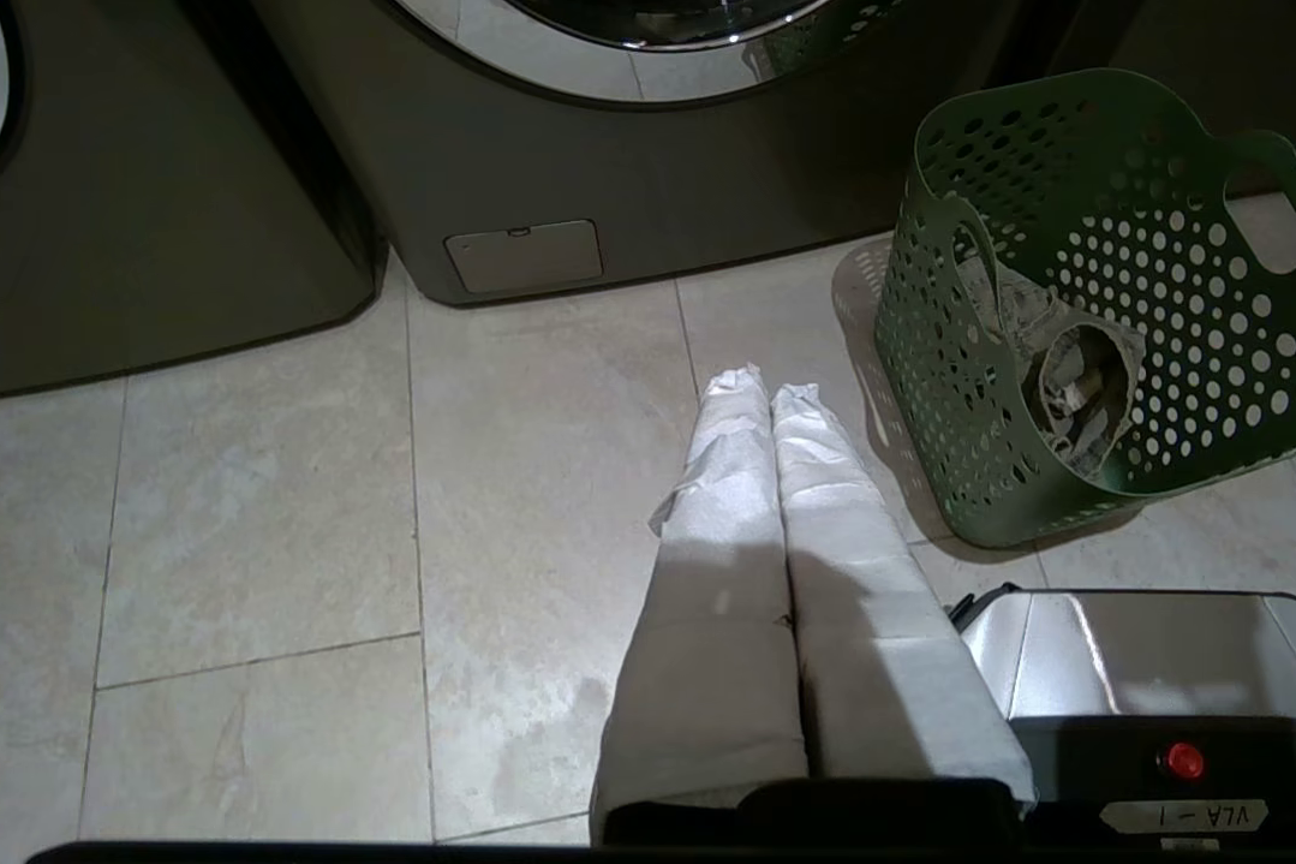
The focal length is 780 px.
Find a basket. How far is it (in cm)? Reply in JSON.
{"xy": [1117, 301], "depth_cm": 82.5}
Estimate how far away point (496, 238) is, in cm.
85.1
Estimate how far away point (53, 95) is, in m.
0.59
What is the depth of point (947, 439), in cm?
78.2
